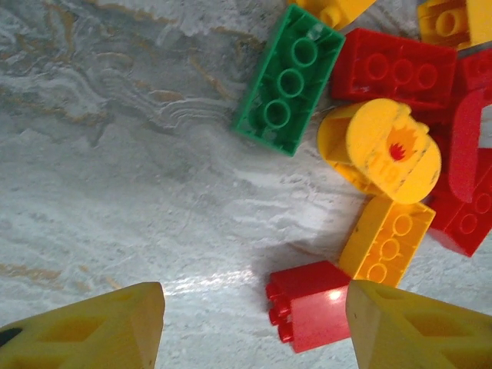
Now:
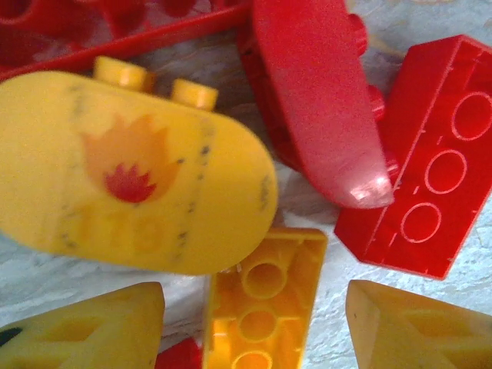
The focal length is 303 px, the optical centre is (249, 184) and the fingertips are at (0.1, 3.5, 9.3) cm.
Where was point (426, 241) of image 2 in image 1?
[467, 234]
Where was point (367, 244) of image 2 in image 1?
[446, 225]
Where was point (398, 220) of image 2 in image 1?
[460, 219]
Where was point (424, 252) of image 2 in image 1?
[466, 239]
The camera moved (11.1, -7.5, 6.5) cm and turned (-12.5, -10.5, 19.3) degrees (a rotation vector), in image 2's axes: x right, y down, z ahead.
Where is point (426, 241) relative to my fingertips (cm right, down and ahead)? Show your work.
Match in image 1: (467, 234)
Lens distortion: small
Without the rotation = (467, 234) rotated by (12.5, 10.5, -19.3) degrees = (563, 72)
Parallax in y = 72 - 241 = -169 px
Pixels from centre = 72 - 184 = -112 px
Depth = (focal length * move down - pixels from centre * move ahead) / parallax = (303 * (-7.5) - (-112) * 6.5) / (-169) = (-2272.5 - (-728)) / (-169) = -1544.5 / (-169) = 9.1 cm
Right of the camera = (x - centre x) * depth / focal length = (426 - 249) * 9.1 / 303 = 5.3 cm
Down from the camera = (y - centre y) * depth / focal length = (241 - 184) * 9.1 / 303 = 1.7 cm
Offset = (right, down, depth) - fingertips = (5.3, 1.7, 9.1) - (0.1, 3.5, 9.3) = (5.2, -1.8, -0.2) cm
Between the fingers? no
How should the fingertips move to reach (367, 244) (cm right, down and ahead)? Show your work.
Match in image 1: (446, 225)
Lens distortion: small
Without the rotation = (446, 225) rotated by (12.5, 10.5, -19.3) degrees = (532, 71)
Parallax in y = 71 - 244 = -173 px
Pixels from centre = 71 - 184 = -113 px
Depth = (focal length * move down - pixels from centre * move ahead) / parallax = (303 * (-7.5) - (-113) * 6.5) / (-173) = (-2272.5 - (-734.5)) / (-173) = -1538 / (-173) = 8.9 cm
Right of the camera = (x - centre x) * depth / focal length = (367 - 249) * 8.9 / 303 = 3.5 cm
Down from the camera = (y - centre y) * depth / focal length = (244 - 184) * 8.9 / 303 = 1.8 cm
Offset = (right, down, depth) - fingertips = (3.5, 1.8, 8.9) - (0.1, 3.5, 9.3) = (3.4, -1.7, -0.4) cm
Between the fingers? maybe
